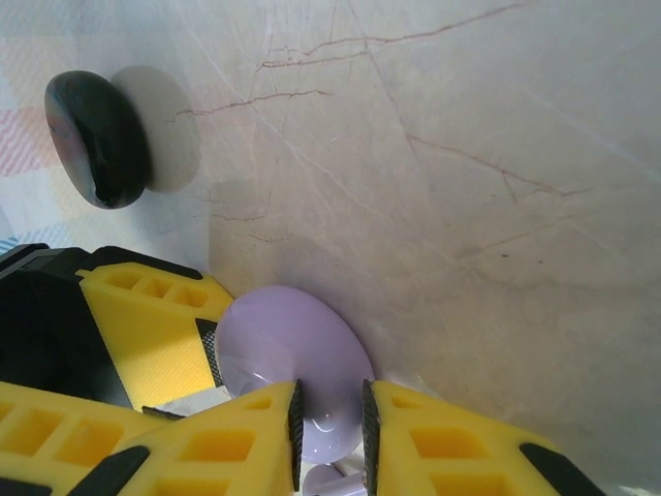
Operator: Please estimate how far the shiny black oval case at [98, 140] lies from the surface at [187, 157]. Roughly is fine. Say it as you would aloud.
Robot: Three centimetres.
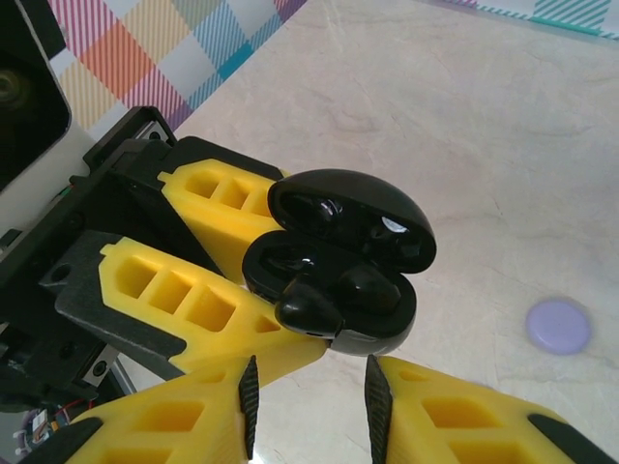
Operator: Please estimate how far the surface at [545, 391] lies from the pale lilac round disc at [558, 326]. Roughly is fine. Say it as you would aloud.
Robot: Six centimetres.
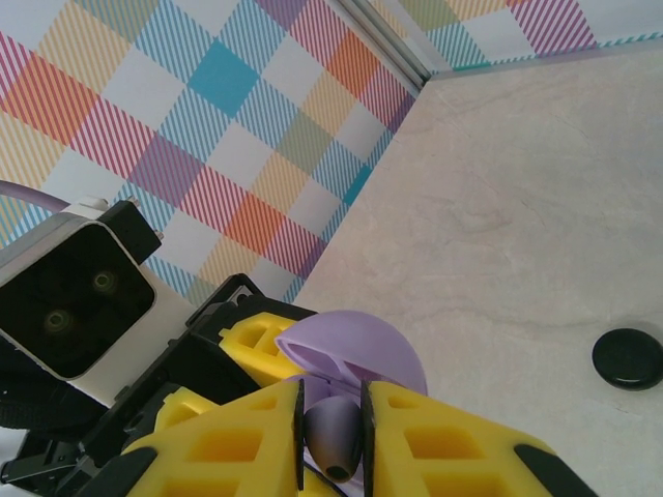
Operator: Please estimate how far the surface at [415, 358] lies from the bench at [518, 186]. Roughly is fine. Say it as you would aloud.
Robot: Forty-six centimetres.
